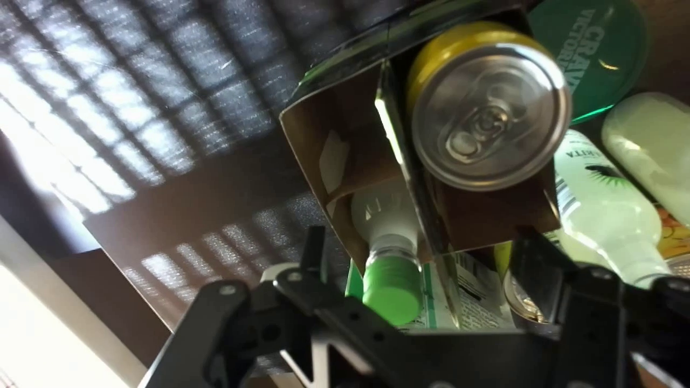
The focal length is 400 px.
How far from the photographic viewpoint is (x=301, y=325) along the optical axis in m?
0.111

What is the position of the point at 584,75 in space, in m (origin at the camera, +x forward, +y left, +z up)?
(0.257, -0.153, 0.079)

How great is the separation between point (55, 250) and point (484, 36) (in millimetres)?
995

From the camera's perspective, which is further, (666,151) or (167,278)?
(167,278)

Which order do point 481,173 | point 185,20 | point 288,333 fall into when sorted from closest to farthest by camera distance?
point 288,333 → point 481,173 → point 185,20

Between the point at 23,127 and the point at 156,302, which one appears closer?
the point at 23,127

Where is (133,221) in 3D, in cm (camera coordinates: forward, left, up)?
(37.1, 20.0, -2.3)

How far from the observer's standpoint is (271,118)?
11.89 inches

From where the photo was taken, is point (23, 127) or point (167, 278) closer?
point (23, 127)

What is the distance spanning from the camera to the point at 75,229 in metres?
0.807

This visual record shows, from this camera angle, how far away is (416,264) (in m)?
0.176

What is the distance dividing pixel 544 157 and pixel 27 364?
3.355 ft

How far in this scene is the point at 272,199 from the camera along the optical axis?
0.342 meters

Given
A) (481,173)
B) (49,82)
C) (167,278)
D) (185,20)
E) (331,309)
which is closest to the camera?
(331,309)

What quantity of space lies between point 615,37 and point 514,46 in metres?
0.169

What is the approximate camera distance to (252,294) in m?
0.117

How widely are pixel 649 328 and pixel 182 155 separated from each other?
317mm

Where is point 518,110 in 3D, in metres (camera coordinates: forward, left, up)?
(0.136, -0.058, 0.030)

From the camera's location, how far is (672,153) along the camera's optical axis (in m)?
0.211

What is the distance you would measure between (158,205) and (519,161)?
316 millimetres

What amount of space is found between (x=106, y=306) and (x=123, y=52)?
33.08 inches

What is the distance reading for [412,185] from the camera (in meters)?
0.132

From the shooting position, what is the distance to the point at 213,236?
0.371 meters
